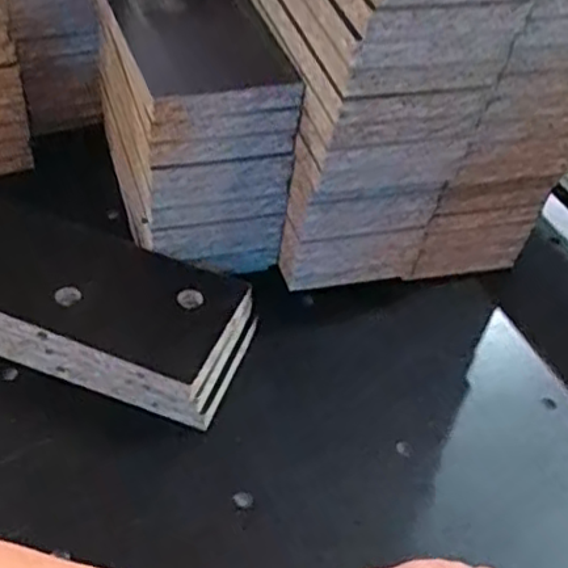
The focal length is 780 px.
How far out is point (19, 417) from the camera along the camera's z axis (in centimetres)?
45.3

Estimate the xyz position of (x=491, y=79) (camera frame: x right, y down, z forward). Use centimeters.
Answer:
(11.5, -11.4, 46.1)

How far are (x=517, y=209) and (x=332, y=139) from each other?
0.584 feet

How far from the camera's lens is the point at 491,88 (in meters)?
0.467

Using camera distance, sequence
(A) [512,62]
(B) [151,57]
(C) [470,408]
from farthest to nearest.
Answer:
(B) [151,57]
(C) [470,408]
(A) [512,62]

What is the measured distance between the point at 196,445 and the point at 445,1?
0.911 feet

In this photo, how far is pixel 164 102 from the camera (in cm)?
45.3

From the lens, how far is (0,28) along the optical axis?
1.906 ft

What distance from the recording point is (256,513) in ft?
1.416

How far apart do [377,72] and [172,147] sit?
5.04 inches

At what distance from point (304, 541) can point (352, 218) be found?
0.205 meters

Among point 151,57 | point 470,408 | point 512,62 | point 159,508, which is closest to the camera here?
point 159,508

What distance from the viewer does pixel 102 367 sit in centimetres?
45.4

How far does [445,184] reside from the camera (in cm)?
51.8

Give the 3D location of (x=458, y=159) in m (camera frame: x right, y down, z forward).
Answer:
(0.106, -0.076, 0.500)

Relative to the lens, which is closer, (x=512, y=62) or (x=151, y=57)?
(x=512, y=62)

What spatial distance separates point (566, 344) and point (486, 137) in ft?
0.557

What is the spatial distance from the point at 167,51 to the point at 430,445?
331 mm

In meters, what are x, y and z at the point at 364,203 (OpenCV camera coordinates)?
(0.049, -0.050, 0.504)

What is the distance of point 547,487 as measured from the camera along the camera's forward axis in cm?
47.4

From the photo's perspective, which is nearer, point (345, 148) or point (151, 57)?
point (345, 148)

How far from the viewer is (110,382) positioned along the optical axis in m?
0.462

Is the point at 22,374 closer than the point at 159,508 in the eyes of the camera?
No
